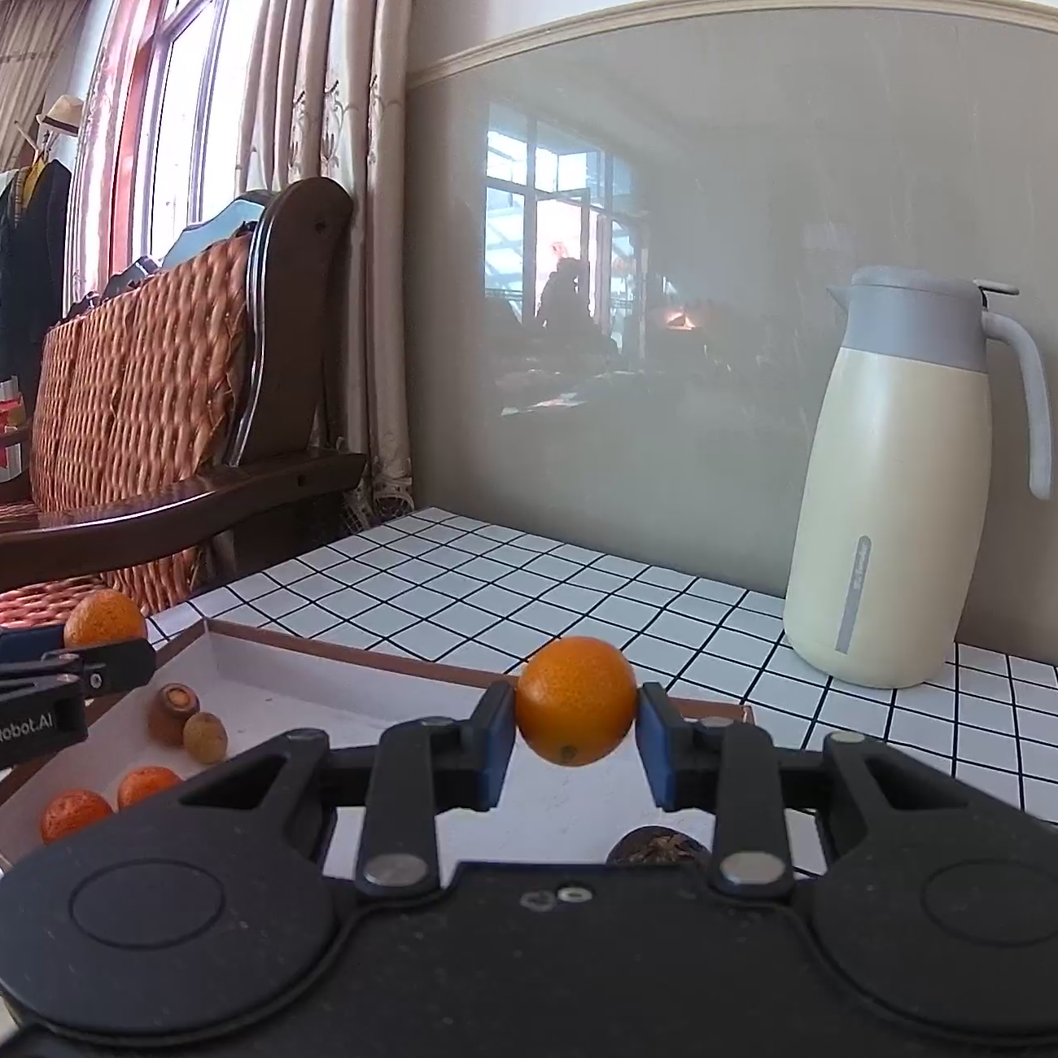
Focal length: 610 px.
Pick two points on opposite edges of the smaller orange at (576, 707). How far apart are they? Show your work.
Physical span: about 3.1 cm
Edge pixels: (576, 636), (576, 767)
Apparent span = 767 - 636 = 131 px
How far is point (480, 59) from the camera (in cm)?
52.3
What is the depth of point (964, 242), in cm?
36.3
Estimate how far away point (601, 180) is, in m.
0.511
